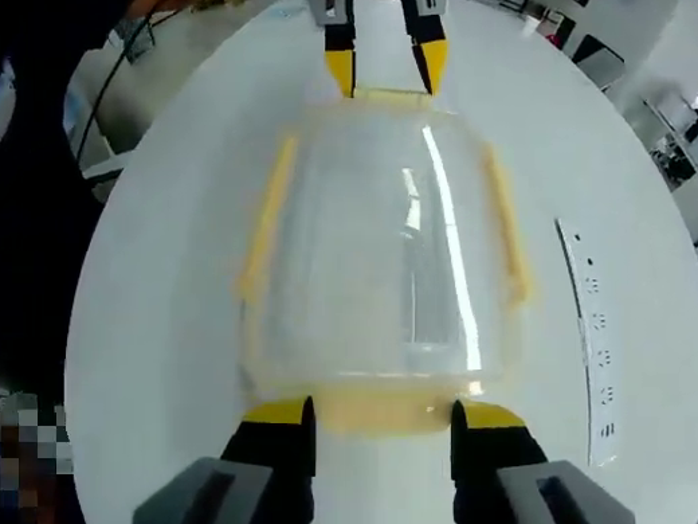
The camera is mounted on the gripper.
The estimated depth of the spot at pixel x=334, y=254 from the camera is 228 mm.
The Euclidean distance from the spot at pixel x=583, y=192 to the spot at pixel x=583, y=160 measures 99 mm.
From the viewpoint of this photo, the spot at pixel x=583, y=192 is 304 mm away.
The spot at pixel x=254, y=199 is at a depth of 267 mm.
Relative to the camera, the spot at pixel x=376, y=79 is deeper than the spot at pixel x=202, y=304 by 156 mm.
